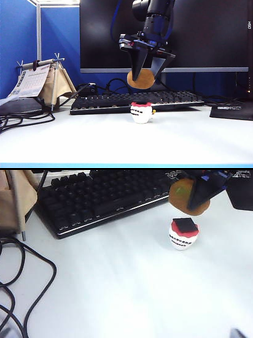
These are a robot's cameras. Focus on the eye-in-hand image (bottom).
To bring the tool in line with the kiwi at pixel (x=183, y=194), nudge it right.
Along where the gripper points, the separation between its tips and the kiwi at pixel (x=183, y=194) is 33.2 centimeters.
